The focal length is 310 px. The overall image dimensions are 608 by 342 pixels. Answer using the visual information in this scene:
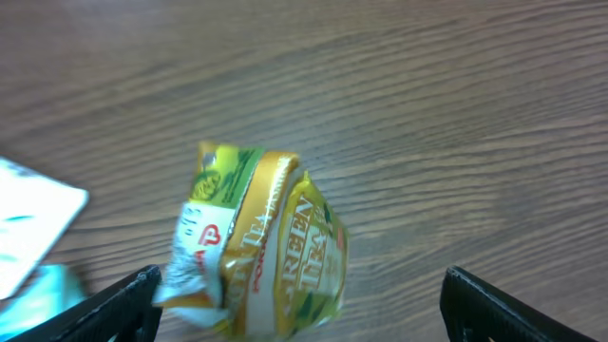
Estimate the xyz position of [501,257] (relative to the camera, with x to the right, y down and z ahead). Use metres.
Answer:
(0.147, 0.065, 0.224)

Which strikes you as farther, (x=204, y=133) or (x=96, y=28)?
(x=96, y=28)

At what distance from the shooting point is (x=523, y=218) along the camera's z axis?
0.770 feet

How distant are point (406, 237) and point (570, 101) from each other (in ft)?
0.666

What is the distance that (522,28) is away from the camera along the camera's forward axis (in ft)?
0.960

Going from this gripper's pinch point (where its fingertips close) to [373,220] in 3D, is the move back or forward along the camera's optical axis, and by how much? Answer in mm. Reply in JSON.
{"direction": "forward", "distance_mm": 130}

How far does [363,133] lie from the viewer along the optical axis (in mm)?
246

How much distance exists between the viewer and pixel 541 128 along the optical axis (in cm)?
26.0

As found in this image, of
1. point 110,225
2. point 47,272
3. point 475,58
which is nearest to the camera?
point 47,272

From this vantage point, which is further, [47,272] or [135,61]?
[135,61]

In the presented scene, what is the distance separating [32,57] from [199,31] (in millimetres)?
130

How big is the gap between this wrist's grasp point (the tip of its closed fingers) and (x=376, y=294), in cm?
13.6

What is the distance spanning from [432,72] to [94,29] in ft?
0.952

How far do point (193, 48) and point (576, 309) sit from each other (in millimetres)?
351

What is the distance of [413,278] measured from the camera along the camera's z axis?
0.706 ft

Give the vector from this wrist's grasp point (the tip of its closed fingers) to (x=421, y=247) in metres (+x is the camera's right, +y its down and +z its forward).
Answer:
(0.087, 0.022, 0.127)

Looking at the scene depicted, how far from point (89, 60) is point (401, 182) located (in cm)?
26.6

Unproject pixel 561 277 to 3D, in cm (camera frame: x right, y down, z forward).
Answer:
(19.0, 7.9, 22.3)

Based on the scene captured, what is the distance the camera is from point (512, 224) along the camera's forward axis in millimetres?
232

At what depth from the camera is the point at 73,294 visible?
181mm

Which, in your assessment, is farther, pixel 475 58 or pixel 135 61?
pixel 475 58

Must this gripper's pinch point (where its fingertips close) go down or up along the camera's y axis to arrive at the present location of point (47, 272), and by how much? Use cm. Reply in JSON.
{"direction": "down", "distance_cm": 2.4}

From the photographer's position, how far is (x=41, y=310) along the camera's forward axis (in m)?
0.167

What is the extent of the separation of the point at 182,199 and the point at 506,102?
0.915ft

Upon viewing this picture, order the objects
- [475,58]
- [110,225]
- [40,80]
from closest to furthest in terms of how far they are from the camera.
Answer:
[110,225] < [40,80] < [475,58]

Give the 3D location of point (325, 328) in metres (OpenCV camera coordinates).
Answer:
(0.016, 0.104, 0.201)

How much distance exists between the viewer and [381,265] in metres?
0.216
